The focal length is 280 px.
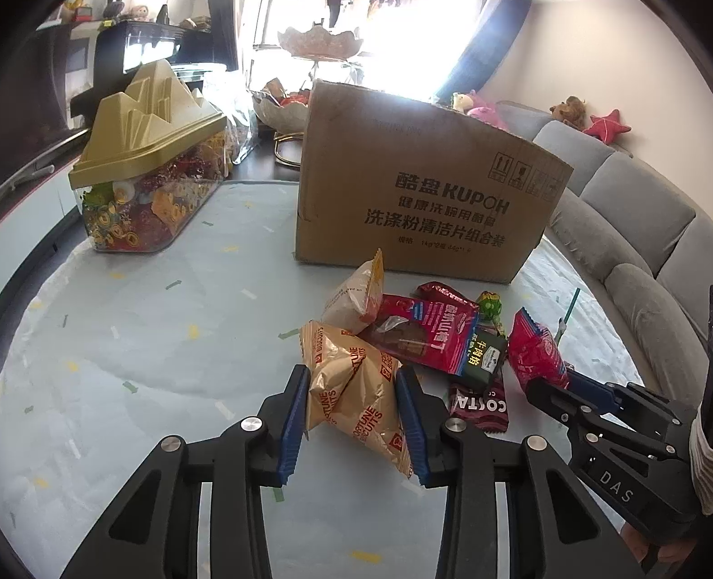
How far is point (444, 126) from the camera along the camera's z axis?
0.516 ft

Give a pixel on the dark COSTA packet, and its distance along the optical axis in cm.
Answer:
(481, 404), 15.5 cm

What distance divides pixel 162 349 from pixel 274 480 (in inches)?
5.51

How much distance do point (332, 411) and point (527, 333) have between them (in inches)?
4.83

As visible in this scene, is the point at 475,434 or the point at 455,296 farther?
the point at 455,296

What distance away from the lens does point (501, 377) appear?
17.2cm

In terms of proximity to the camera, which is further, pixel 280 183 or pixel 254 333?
pixel 280 183

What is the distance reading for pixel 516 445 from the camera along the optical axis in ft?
0.210

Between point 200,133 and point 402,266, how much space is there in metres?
0.256

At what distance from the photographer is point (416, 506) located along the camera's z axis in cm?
11.0

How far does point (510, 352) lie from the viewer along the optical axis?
16.2 centimetres

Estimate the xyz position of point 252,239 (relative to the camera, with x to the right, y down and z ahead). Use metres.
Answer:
(-0.099, -0.048, 0.251)

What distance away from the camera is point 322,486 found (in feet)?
0.371

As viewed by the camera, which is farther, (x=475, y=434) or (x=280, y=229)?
(x=280, y=229)

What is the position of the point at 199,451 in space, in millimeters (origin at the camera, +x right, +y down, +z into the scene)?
(-45, 46, 61)

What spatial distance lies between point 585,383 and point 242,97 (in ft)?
2.267

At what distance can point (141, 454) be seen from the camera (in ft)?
0.317

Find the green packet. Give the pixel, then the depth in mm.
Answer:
(485, 363), 162 mm

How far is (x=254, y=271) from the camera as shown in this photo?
219 millimetres
